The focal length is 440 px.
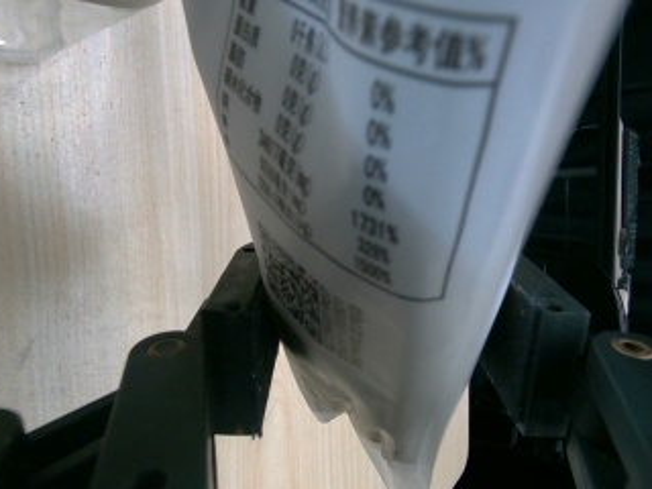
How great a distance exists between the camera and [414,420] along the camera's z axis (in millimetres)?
72

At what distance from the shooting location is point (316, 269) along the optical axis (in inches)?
2.52

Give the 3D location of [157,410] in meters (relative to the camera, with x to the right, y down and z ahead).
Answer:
(-0.021, 0.021, 0.056)

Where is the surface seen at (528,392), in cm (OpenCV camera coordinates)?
(3.6, 2.6, 7.7)

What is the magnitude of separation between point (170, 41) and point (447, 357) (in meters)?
0.19

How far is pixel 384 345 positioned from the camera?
6.5 centimetres

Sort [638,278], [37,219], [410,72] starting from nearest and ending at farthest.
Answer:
[410,72] → [37,219] → [638,278]

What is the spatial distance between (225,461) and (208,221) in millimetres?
122

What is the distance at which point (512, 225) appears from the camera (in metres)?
0.05

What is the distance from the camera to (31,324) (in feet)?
0.51

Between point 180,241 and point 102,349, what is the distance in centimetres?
5.5

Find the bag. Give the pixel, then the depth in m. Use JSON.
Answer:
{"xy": [384, 184], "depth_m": 0.050}

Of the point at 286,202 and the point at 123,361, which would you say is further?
the point at 123,361

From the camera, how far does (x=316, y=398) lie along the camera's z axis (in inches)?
3.55

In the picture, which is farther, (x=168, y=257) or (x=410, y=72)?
(x=168, y=257)

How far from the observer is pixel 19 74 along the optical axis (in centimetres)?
15.0

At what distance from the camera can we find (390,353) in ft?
0.21

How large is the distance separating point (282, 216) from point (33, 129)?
0.442 feet
